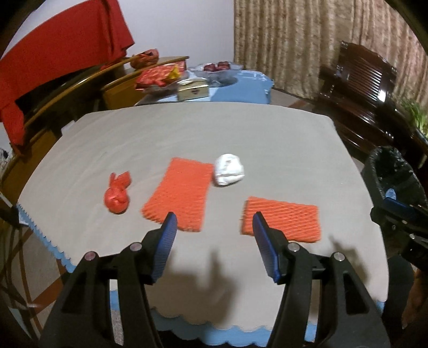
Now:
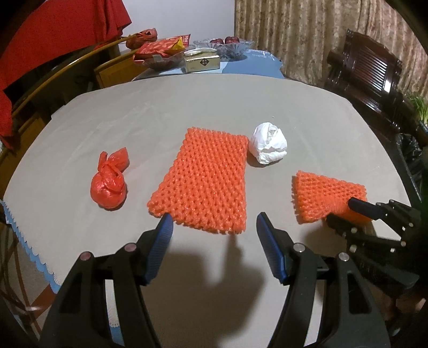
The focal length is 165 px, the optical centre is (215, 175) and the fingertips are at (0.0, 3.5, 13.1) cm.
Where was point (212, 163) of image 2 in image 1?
[185, 184]
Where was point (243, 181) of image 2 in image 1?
[205, 198]
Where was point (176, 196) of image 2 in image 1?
[159, 206]
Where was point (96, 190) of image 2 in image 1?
[108, 200]
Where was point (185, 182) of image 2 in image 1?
[166, 197]
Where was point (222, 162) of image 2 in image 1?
[192, 184]
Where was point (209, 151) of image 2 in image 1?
[184, 175]
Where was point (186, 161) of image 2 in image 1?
[168, 183]
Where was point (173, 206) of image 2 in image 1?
[157, 212]
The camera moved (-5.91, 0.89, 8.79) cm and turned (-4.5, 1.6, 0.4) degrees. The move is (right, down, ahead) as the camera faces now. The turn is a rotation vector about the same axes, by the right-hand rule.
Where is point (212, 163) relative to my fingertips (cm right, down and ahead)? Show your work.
In image 1: (185, 184)
Lens distortion: small
Corrected for the turn = (185, 184) rotated by (4.5, -1.6, -0.4) degrees = (180, 171)
Disparity in x = 180 - 212 = -32 px
Pixels from centre = 180 - 215 = -35 px
Depth = (focal length * move right - pixels from centre * move ahead) / disparity = (165 * (-5.91) - (-35) * 8.79) / (-32) = (-975.15 - (-307.65)) / (-32) = -667.5 / (-32) = 20.9 cm
Right of the camera = (x - centre x) * depth / focal length = (212 - 215) * 20.9 / 165 = -0.4 cm
Down from the camera = (y - centre y) * depth / focal length = (163 - 175) * 20.9 / 165 = -1.5 cm
Offset = (right, down, depth) - fingertips = (-0.4, -1.5, 20.9) - (0.0, 3.5, 13.1) = (-0.4, -5.0, 7.8) cm
Is that point where the fingertips would close? no
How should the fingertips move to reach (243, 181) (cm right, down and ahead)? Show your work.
In image 1: (205, 198)
Lens distortion: small
Corrected for the turn = (205, 198) rotated by (4.5, -1.6, -0.4) degrees = (201, 185)
Disparity in x = 201 - 243 = -42 px
Pixels from centre = 201 - 215 = -14 px
Depth = (focal length * move right - pixels from centre * move ahead) / disparity = (165 * (-5.91) - (-14) * 8.79) / (-42) = (-975.15 - (-123.06)) / (-42) = -852.09 / (-42) = 20.3 cm
Right of the camera = (x - centre x) * depth / focal length = (243 - 215) * 20.3 / 165 = 3.4 cm
Down from the camera = (y - centre y) * depth / focal length = (181 - 175) * 20.3 / 165 = 0.7 cm
Offset = (right, down, depth) - fingertips = (3.4, 0.7, 20.3) - (0.0, 3.5, 13.1) = (3.4, -2.8, 7.2) cm
Is that point where the fingertips would close? no
